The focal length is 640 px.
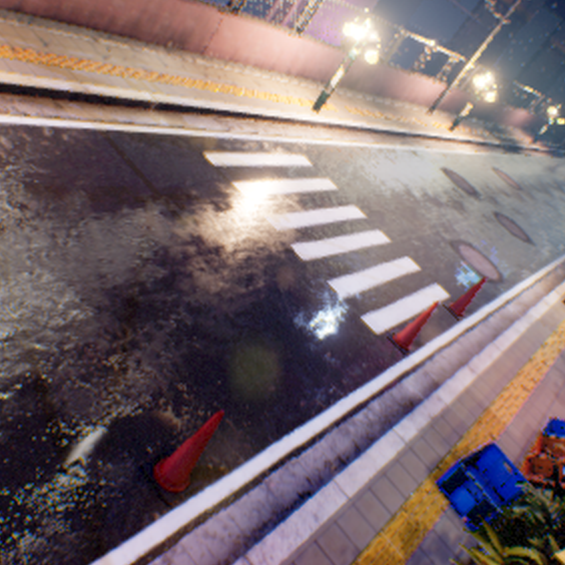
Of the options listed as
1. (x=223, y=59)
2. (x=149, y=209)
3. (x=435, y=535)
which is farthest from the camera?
(x=223, y=59)

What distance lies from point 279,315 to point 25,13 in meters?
6.29

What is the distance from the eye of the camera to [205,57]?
1330 cm

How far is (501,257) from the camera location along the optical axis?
612 inches

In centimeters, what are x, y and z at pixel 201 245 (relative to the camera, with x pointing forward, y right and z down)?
(826, -103, -51)

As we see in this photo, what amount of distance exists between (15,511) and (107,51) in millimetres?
8303

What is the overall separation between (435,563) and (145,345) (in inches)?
133

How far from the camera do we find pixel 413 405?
27.1 ft

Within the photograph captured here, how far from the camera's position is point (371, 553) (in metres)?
5.75

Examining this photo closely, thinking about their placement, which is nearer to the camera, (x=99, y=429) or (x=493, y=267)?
(x=99, y=429)

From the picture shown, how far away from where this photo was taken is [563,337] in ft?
42.5

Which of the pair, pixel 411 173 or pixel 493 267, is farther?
pixel 411 173

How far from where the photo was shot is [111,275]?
22.4 feet

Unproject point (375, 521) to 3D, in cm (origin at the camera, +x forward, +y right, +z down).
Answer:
(606, 86, 215)

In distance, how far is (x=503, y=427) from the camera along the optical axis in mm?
8744

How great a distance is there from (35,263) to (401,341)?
5.13 m

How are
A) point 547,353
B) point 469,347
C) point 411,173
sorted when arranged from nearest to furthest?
point 469,347
point 547,353
point 411,173

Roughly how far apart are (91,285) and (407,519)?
12.6 ft

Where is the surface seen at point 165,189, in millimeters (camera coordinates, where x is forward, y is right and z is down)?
(8790, -1602, -1315)

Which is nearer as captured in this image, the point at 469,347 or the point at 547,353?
the point at 469,347

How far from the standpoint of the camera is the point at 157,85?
10.8 meters

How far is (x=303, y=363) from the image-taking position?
25.0ft

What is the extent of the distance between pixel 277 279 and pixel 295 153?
4845 mm
